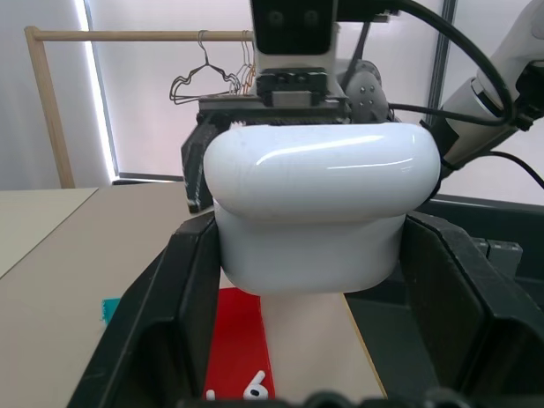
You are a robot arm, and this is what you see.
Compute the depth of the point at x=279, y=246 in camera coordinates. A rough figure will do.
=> 9 cm
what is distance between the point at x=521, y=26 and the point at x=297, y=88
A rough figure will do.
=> 21 cm
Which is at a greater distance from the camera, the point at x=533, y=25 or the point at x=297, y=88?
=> the point at x=533, y=25
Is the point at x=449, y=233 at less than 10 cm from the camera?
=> yes
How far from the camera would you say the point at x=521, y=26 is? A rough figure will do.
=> 26 cm
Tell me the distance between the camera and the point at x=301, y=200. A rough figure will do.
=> 7 cm
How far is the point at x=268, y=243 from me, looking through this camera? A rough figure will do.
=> 9 cm
